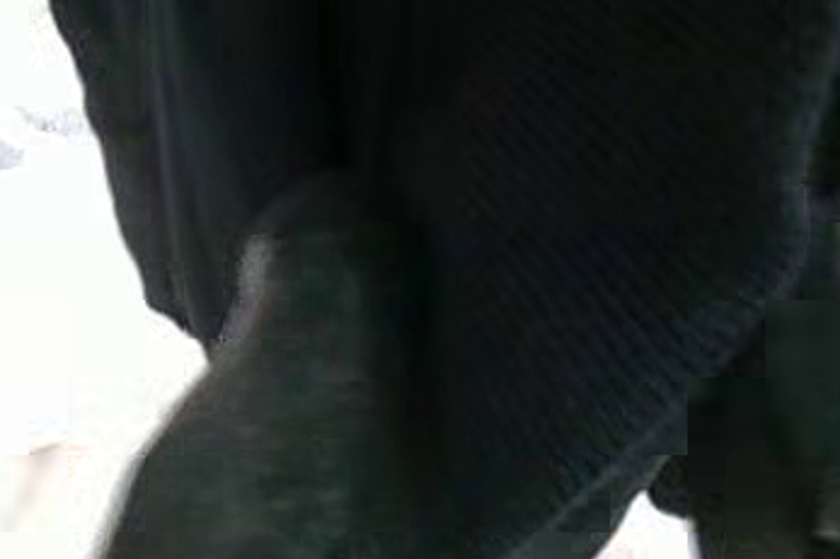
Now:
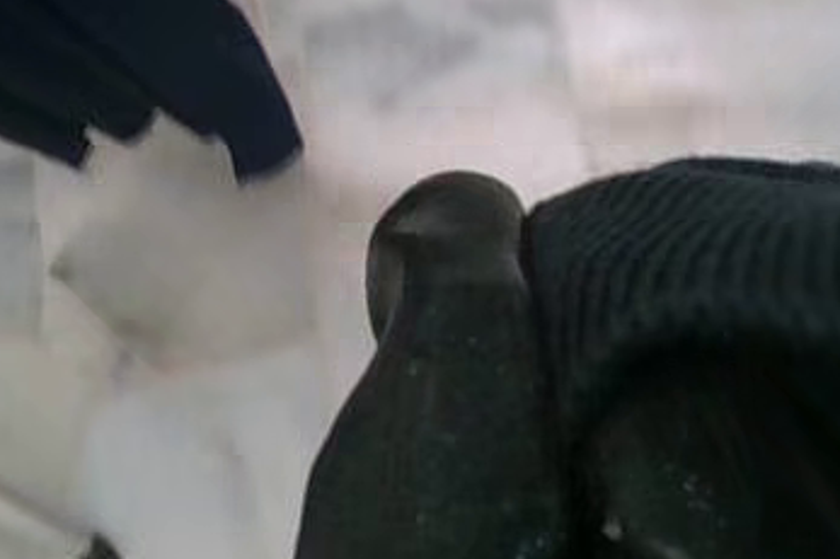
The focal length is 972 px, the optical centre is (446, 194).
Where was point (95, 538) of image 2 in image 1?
out of view
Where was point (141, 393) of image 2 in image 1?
out of view
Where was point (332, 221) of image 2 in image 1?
out of view
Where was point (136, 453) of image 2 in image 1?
out of view
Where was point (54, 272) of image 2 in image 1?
out of view
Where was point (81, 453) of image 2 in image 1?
out of view
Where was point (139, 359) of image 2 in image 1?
out of view
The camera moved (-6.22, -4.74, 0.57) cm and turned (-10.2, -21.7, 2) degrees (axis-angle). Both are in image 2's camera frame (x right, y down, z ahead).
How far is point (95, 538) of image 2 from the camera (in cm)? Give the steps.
Same point in image 1: out of view, so can't triangulate
Depth ≈ 86.3 cm
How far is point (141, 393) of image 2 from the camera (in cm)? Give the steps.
Same point in image 1: out of view, so can't triangulate
Depth ≈ 89.3 cm
